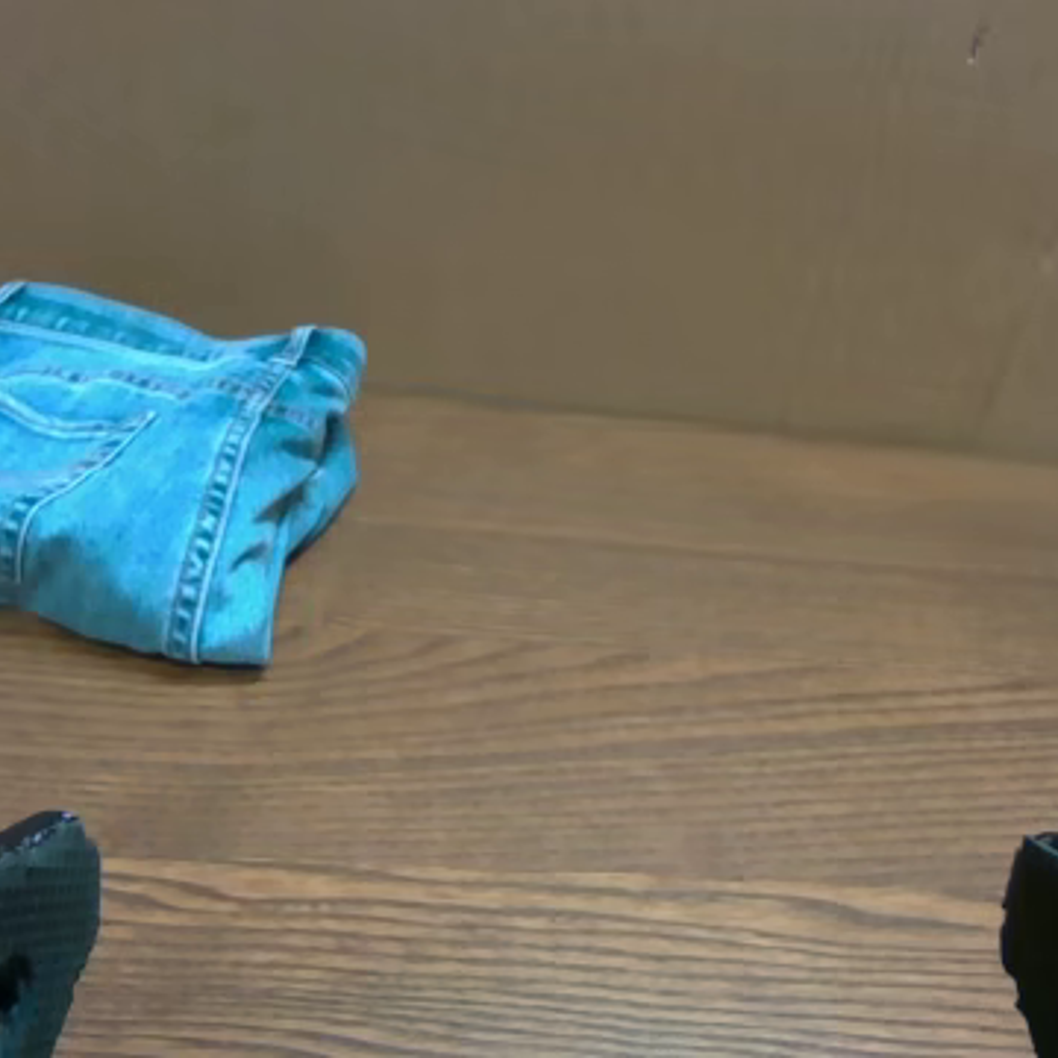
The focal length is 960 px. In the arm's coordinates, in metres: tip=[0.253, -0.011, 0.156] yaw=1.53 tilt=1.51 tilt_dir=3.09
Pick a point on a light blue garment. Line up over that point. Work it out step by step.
Light blue garment: at (74, 465)
Spot straight below the gripper: below the image
Error right in the image ~ -0.174 m
Error up in the image ~ 0.274 m
Image right, in the arm's axes = (cos(yaw), sin(yaw)) = (cos(1.53), sin(1.53)) = (0.041, 0.999)
Image up, in the arm's axes = (-sin(yaw), cos(yaw)) = (-0.999, 0.041)
Move = error right * image right + error up * image up = -0.174 * (0.041, 0.999) + 0.274 * (-0.999, 0.041) = (-0.281, -0.163) m
Target = tip + move = (0.253, -0.011) + (-0.281, -0.163) = (-0.028, -0.174) m
Distance to move = sqrt((-0.281)**2 + (-0.163)**2) = 0.325 m
Lined up already (within 0.02 m)? 0.325 >= 0.02, so no
